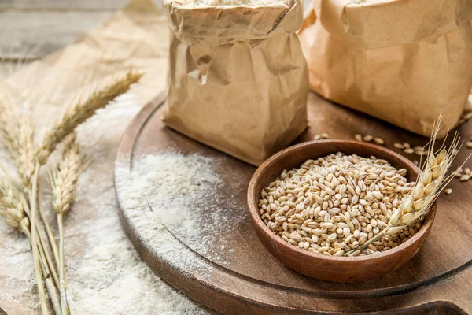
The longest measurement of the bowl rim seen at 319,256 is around 122 millimeters.
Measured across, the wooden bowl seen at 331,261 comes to 111 millimeters.
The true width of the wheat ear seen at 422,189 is 15 millimeters.
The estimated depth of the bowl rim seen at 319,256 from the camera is 495 millimeters.
